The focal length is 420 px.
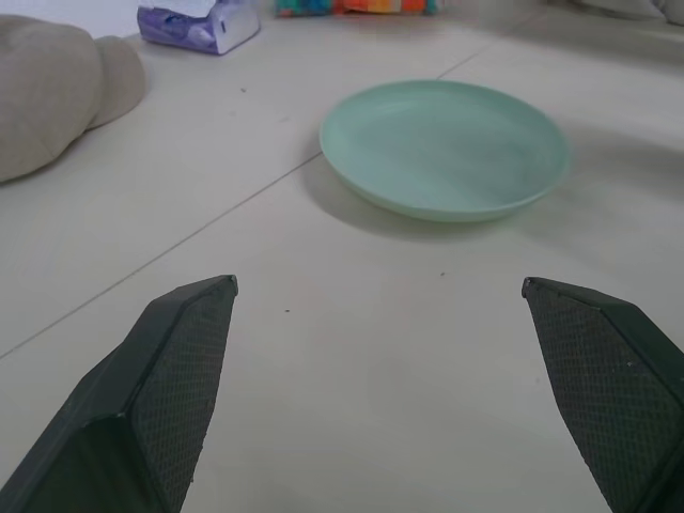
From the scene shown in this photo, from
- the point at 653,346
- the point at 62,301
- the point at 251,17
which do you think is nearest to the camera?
the point at 653,346

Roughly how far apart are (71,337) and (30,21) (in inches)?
14.10

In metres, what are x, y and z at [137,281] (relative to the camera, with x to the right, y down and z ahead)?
(-0.128, 0.014, 0.258)

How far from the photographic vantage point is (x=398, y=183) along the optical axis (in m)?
0.310

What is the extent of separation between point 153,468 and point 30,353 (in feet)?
0.712

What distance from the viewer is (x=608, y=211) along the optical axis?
29.1cm

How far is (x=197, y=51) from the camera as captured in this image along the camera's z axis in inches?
20.79

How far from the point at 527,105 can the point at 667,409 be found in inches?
13.78

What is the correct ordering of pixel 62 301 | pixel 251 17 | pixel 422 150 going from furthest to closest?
1. pixel 251 17
2. pixel 422 150
3. pixel 62 301

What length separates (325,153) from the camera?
31.2 centimetres

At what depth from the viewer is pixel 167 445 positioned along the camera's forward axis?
65 millimetres

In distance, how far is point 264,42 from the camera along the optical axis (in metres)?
0.548

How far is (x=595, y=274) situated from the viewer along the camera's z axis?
0.251 m

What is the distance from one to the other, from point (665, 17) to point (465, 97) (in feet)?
1.379

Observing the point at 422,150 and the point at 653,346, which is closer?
the point at 653,346

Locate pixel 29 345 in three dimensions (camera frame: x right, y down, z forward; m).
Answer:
(-0.172, 0.048, 0.227)

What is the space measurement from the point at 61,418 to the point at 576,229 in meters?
0.296

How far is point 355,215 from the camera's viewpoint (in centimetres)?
29.5

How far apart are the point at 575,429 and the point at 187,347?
0.075 metres

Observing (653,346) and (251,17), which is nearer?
(653,346)

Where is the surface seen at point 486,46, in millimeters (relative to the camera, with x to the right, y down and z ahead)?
(175, -262, 518)

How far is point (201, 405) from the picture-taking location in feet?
0.255
